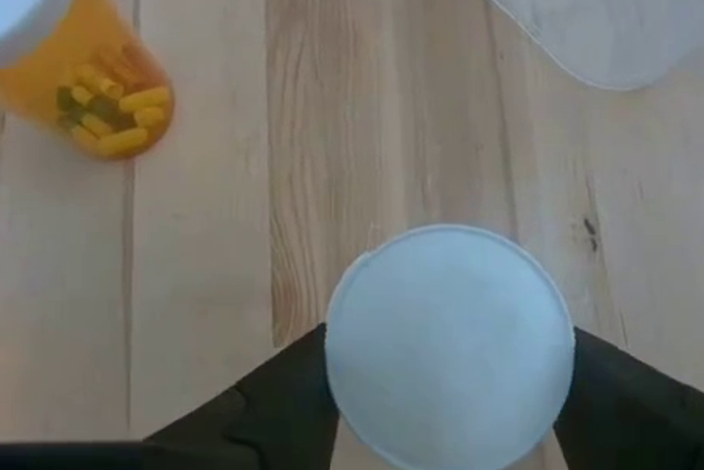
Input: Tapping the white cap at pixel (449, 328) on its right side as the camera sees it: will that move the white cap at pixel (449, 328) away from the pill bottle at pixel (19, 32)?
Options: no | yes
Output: no
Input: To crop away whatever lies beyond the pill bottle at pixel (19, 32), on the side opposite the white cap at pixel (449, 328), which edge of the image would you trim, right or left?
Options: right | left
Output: left
